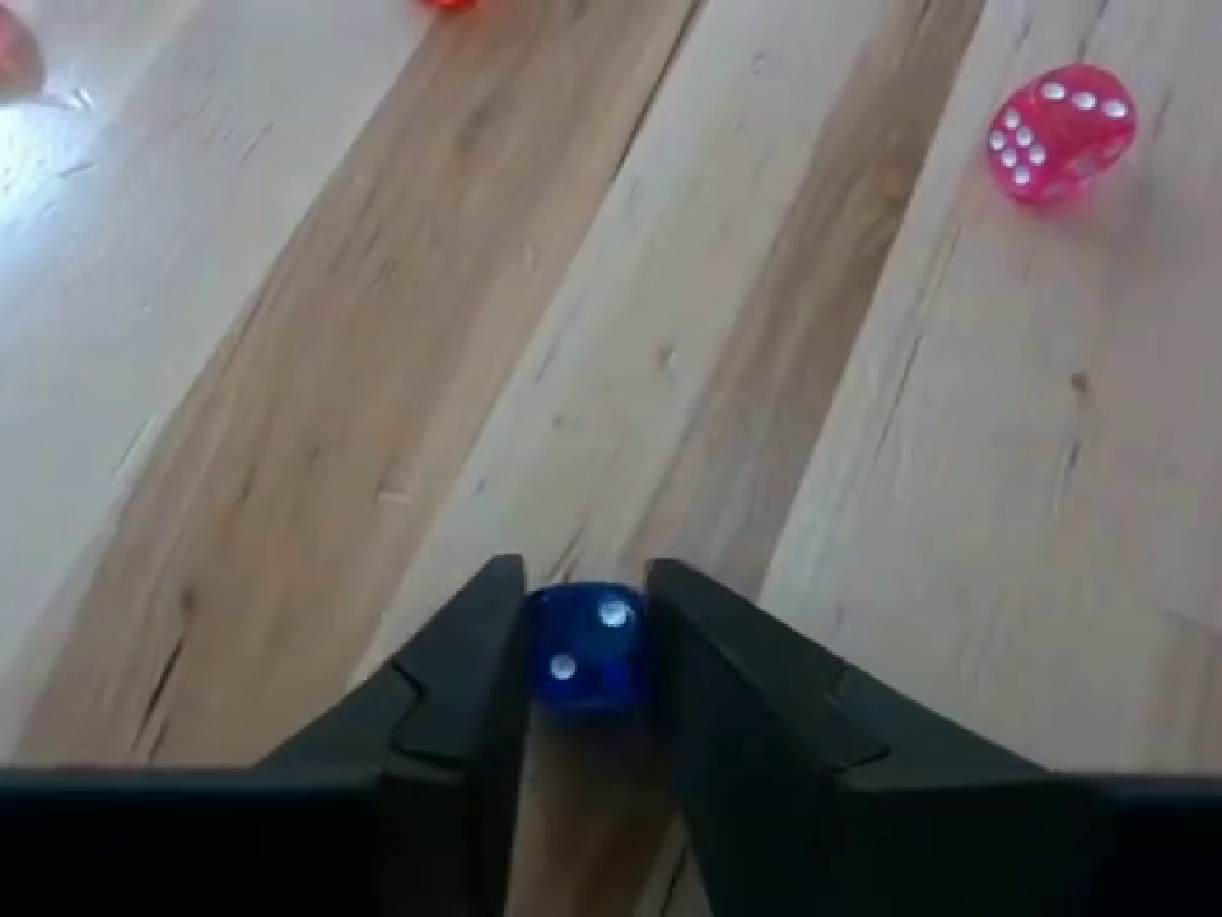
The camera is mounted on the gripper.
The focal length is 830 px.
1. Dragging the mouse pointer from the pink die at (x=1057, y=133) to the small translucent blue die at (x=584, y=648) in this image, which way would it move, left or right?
left
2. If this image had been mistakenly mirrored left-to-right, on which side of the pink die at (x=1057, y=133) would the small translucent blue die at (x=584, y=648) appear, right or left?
right
